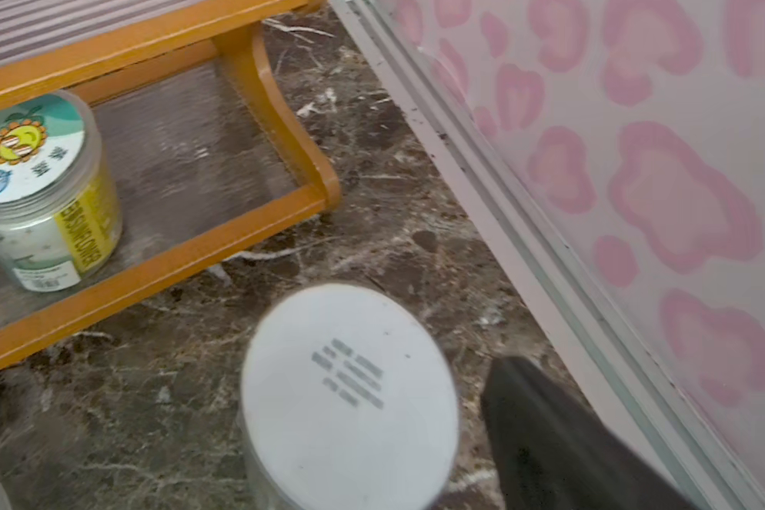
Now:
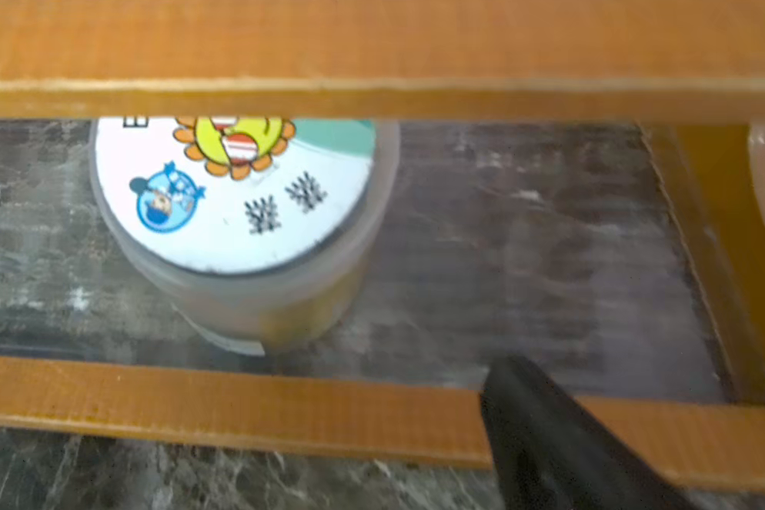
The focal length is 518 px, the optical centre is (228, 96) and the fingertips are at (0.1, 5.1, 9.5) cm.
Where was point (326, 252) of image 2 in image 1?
[75, 169]
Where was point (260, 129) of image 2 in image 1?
[30, 139]
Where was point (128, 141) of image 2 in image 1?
out of view
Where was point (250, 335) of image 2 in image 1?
[62, 257]
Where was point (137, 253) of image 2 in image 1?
out of view
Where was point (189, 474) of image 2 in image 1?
[58, 374]
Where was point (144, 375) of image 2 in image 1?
[11, 326]
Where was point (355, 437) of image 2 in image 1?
[137, 285]
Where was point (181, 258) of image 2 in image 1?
[7, 199]
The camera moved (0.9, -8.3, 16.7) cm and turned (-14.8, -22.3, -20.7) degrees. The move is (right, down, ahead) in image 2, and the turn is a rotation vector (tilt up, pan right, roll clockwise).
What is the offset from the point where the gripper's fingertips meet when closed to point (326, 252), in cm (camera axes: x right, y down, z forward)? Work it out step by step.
In image 1: (75, 169)
Lens distortion: small
Corrected for the turn = (75, 169) rotated by (14.8, 22.3, 20.7) degrees = (286, 14)
Shift in y = 14 - 252 = -238 px
Pixels from centre = 14 - 96 = -82 px
Depth = (focal length * move down - pixels from centre * move ahead) / shift = (518 * (-8.3) - (-82) * 16.7) / (-238) = (-4299.4 - (-1369.4)) / (-238) = -2930 / (-238) = 12.3 cm
Right of the camera ≈ 2.3 cm
Down from the camera ≈ 3.5 cm
Offset = (right, down, depth) - fingertips = (2.3, 3.5, 12.3) - (0.1, 5.1, 9.5) = (2.2, -1.6, 2.8) cm
Between the fingers? no
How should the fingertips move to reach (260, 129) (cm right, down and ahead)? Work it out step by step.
In image 1: (30, 139)
Lens distortion: small
Corrected for the turn = (30, 139) rotated by (14.8, 22.3, 20.7) degrees = (257, -28)
Shift in y = -28 - 129 = -157 px
Pixels from centre = -28 - 96 = -124 px
Depth = (focal length * move down - pixels from centre * move ahead) / shift = (518 * (-8.3) - (-124) * 16.7) / (-157) = (-4299.4 - (-2070.8)) / (-157) = -2228.6 / (-157) = 14.2 cm
Right of the camera = (x - centre x) * depth / focal length = (260 - 228) * 14.2 / 518 = 0.9 cm
Down from the camera = (y - centre y) * depth / focal length = (129 - 96) * 14.2 / 518 = 0.9 cm
Offset = (right, down, depth) - fingertips = (0.9, 0.9, 14.2) - (0.1, 5.1, 9.5) = (0.8, -4.2, 4.7) cm
Between the fingers? no
